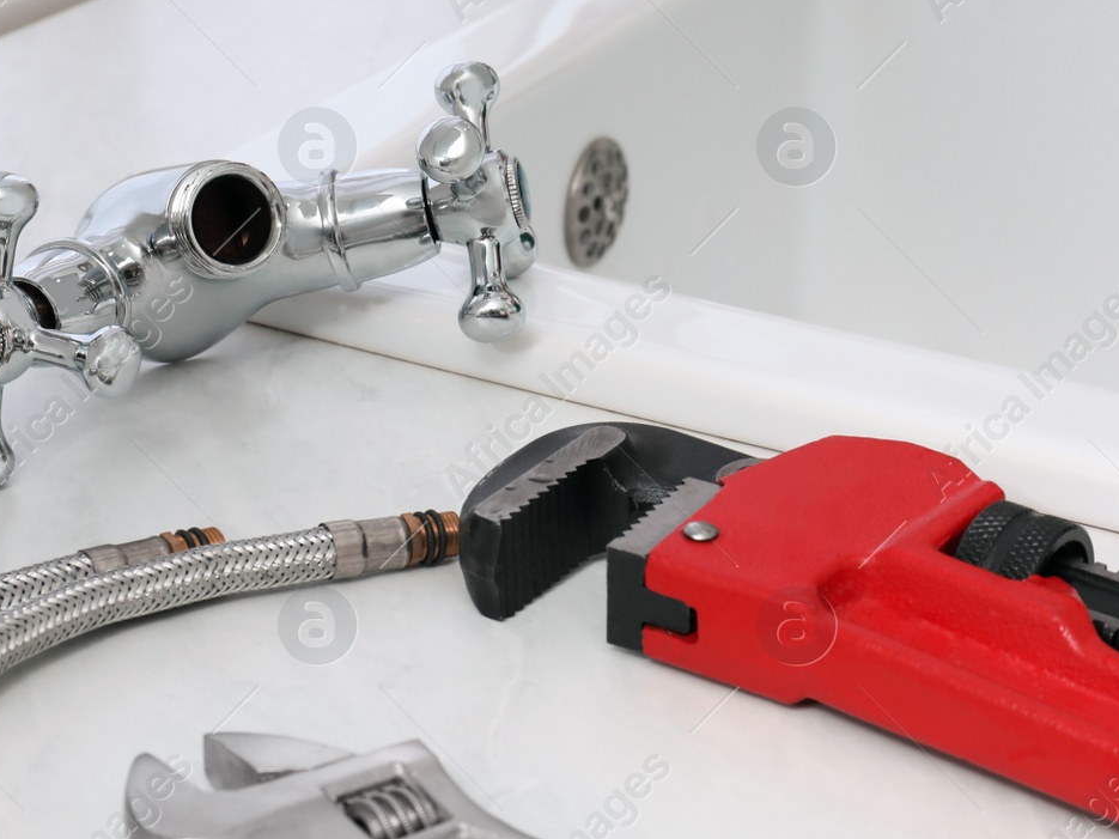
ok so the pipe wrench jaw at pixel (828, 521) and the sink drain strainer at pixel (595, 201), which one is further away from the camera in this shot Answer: sink drain strainer
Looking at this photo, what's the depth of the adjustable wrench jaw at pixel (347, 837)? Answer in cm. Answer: 45.2
